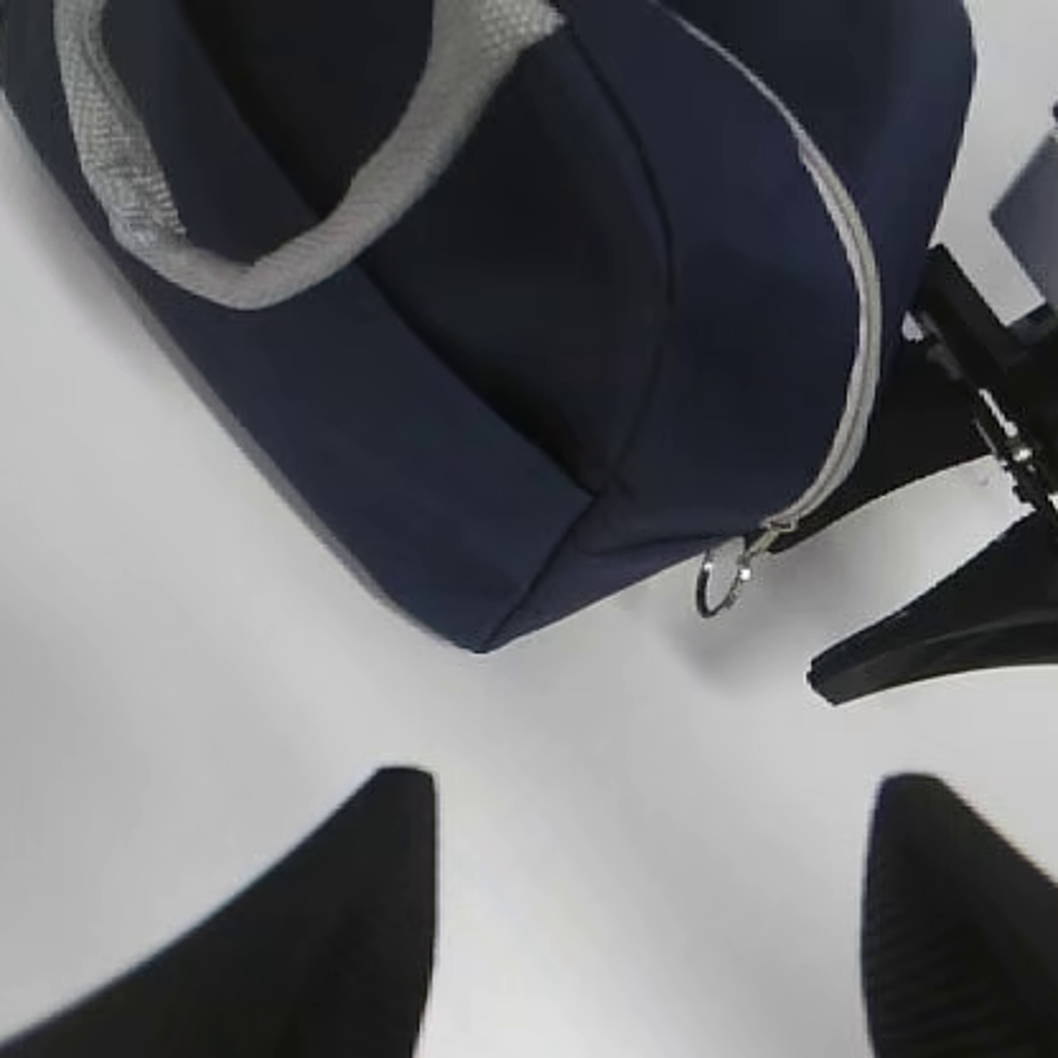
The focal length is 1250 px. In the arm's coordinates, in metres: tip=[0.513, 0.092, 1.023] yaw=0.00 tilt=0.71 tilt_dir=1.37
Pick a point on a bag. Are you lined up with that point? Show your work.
Bag: at (515, 306)
Where the gripper would land if it went straight down: (494, 971)
Offset right in the image: about -0.012 m
Offset up in the image: about 0.127 m
Image right, in the arm's axes = (cos(yaw), sin(yaw)) = (cos(0.00), sin(0.00)) = (1.000, 0.000)
Image up, in the arm's axes = (-sin(yaw), cos(yaw)) = (0.000, 1.000)
Move = offset right * image right + offset up * image up = -0.012 * (1.000, 0.000) + 0.127 * (0.000, 1.000) = (-0.012, 0.127) m
New position = tip + move = (0.513, 0.092) + (-0.012, 0.127) = (0.501, 0.219) m
Length of the move = sqrt((-0.012)^2 + 0.127^2) = 0.128 m
Lined up (within 0.02 m)? 0.128 >= 0.02, so no
